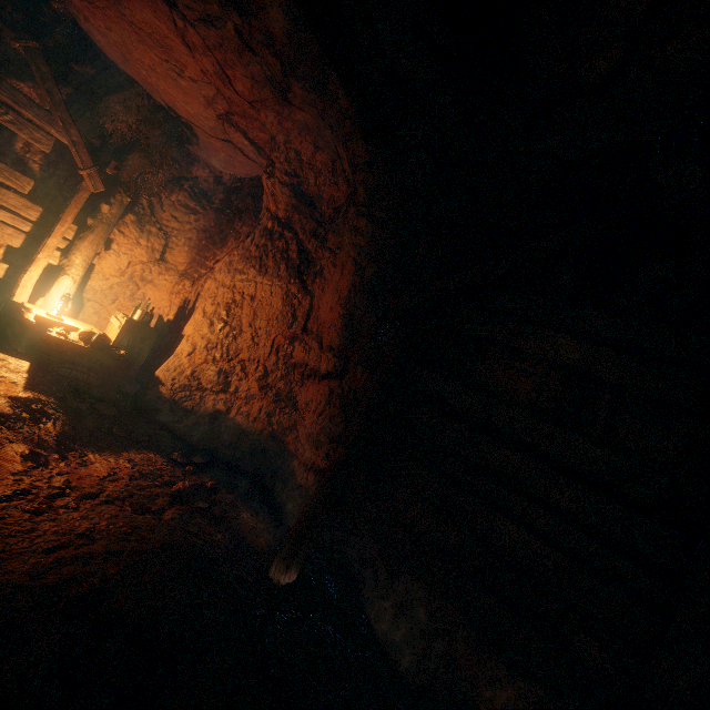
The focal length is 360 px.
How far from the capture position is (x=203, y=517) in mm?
3666

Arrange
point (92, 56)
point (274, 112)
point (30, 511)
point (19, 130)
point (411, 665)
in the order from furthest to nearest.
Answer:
1. point (92, 56)
2. point (19, 130)
3. point (274, 112)
4. point (411, 665)
5. point (30, 511)

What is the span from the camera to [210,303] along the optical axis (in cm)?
591

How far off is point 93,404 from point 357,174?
4.44 metres

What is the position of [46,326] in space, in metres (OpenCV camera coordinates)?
(-4.67, -0.43, 5.37)

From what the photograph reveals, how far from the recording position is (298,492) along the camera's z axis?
4.37 metres

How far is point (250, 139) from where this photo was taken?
222 inches

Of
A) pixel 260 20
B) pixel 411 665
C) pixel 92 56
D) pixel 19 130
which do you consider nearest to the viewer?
pixel 411 665

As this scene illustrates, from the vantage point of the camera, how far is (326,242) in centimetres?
498

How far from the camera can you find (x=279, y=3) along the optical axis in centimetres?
315

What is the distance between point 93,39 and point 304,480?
698cm

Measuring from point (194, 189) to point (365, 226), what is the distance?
5277 mm

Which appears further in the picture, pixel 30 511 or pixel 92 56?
pixel 92 56

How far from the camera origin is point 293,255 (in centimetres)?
519

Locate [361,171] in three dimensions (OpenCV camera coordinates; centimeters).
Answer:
(7, -204, 394)

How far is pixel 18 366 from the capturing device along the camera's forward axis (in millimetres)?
4484

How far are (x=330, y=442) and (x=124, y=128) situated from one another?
19.6ft

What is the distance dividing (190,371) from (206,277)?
7.18 feet

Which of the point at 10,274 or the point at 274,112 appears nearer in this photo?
the point at 274,112

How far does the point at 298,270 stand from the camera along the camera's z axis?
5.09 meters

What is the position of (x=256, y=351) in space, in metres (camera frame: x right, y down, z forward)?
(-1.47, -0.06, 5.33)

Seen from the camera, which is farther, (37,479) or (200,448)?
(200,448)

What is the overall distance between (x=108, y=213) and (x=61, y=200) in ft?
2.28
